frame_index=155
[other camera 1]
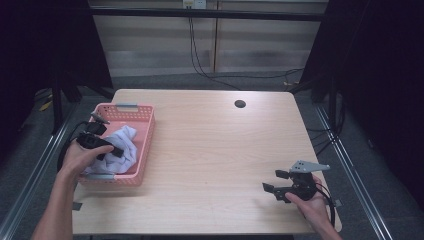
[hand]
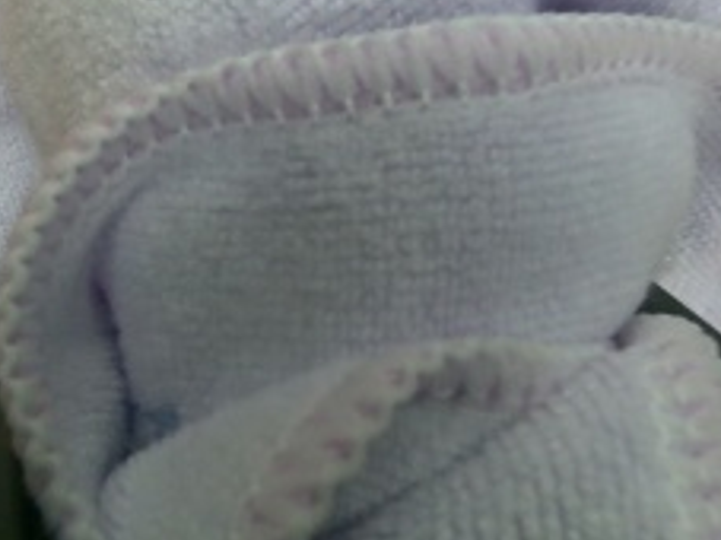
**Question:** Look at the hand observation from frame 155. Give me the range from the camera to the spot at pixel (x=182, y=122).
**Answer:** 68mm

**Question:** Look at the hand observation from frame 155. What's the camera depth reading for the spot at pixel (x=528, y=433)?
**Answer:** 68mm

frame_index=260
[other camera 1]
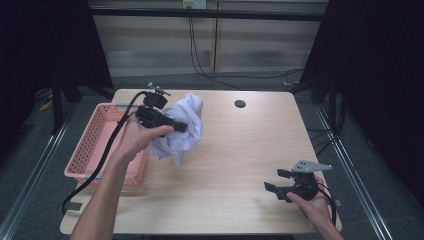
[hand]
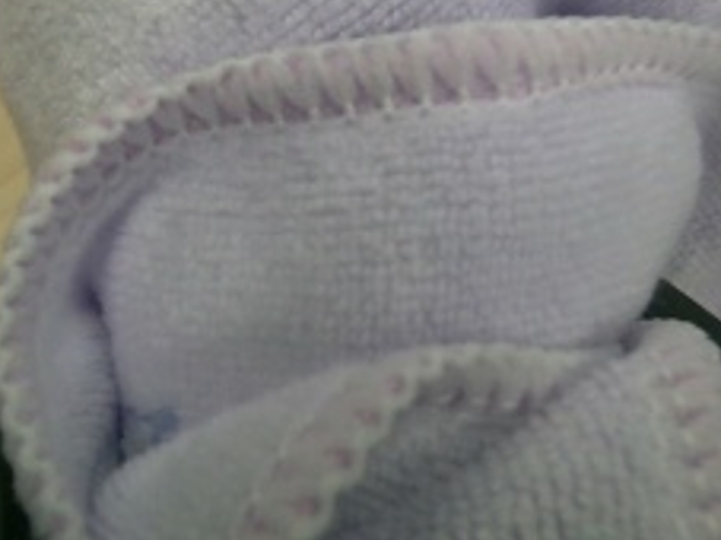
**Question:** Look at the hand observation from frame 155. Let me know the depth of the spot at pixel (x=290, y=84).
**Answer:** 66mm

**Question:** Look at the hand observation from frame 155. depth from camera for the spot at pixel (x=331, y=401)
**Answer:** 65mm

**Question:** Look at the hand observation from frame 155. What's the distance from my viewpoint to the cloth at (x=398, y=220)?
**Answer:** 69mm

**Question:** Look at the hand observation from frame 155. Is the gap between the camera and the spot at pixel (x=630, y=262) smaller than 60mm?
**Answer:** No

